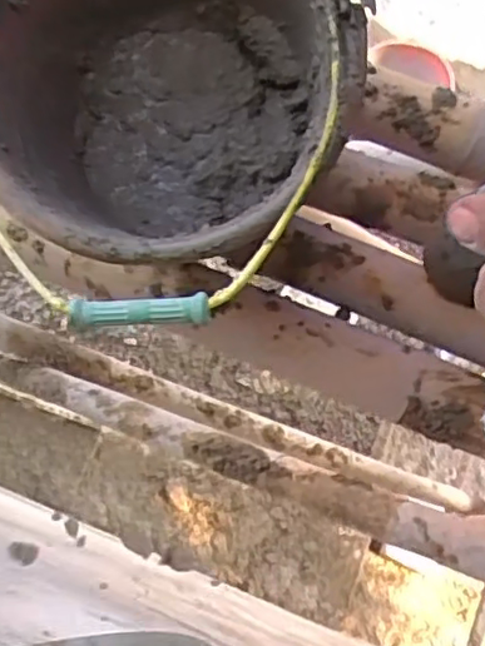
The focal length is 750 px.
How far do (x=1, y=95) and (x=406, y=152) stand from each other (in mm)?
345

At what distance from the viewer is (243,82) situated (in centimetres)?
63.3

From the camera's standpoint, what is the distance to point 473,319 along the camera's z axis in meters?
0.617

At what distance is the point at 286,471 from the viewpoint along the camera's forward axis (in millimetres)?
977

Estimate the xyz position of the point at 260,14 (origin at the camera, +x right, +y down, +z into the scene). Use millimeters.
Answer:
(15, -255, 603)

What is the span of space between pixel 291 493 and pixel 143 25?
2.004 feet

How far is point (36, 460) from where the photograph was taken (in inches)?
104.65

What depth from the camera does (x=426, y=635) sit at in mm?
2703

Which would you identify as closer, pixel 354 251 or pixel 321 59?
pixel 321 59

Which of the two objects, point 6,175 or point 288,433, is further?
point 288,433

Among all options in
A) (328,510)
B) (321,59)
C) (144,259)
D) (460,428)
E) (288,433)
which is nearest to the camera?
(144,259)

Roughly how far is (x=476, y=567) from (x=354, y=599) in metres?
2.026

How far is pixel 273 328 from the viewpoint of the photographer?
2.024ft

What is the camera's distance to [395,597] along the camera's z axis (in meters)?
2.769

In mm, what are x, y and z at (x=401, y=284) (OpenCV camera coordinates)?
(135, -33, 632)

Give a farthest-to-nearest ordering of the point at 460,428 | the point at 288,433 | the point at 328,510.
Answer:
the point at 288,433 → the point at 328,510 → the point at 460,428

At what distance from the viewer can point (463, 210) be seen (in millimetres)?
246

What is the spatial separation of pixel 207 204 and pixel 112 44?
156 mm

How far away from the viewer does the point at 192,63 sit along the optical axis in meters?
0.635

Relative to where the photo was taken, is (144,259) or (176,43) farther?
(176,43)

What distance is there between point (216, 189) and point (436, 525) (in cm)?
46.6

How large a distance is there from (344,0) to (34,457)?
2453 mm

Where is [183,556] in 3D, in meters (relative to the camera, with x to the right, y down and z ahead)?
(-0.198, 0.786, 2.575)
